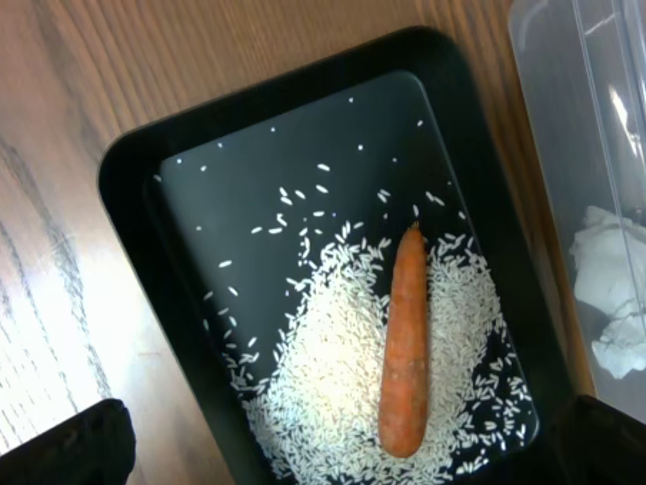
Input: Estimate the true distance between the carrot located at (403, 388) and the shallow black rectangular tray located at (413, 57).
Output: 18.0 cm.
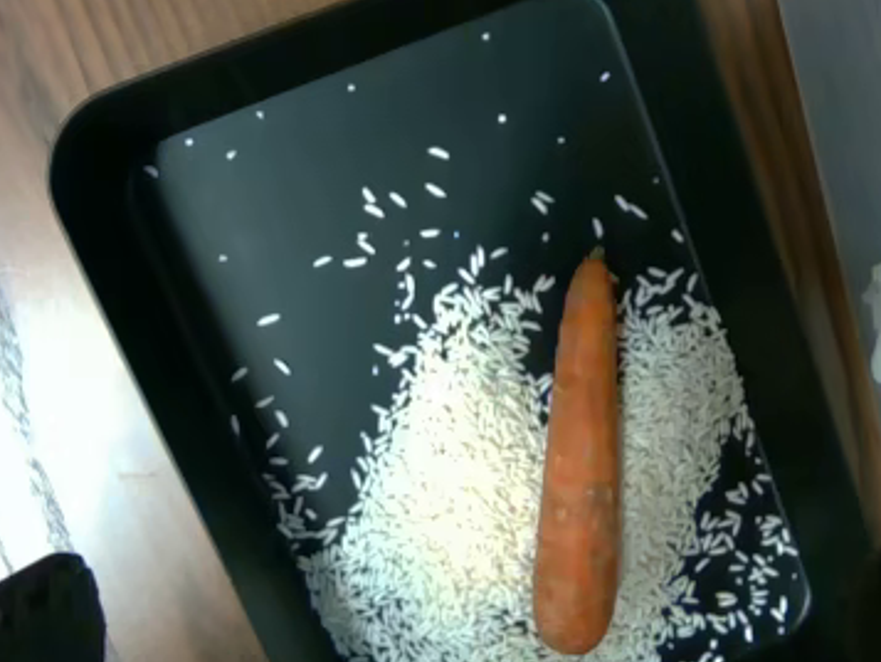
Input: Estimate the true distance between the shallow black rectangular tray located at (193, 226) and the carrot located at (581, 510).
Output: 15.3 cm.
